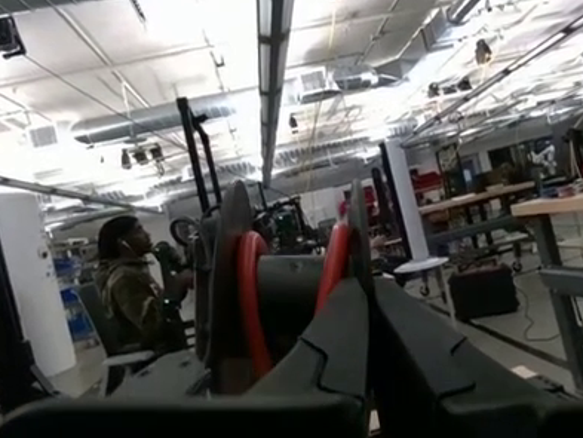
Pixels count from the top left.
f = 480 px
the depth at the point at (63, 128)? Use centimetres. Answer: 510.3 centimetres
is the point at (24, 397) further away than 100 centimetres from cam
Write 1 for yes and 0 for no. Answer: 0
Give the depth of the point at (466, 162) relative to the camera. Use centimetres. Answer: 532.6 centimetres
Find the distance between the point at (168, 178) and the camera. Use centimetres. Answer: 562.7 centimetres
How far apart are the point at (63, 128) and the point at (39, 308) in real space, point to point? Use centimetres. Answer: 187.0 centimetres
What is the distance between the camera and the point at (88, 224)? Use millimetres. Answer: 5714 millimetres
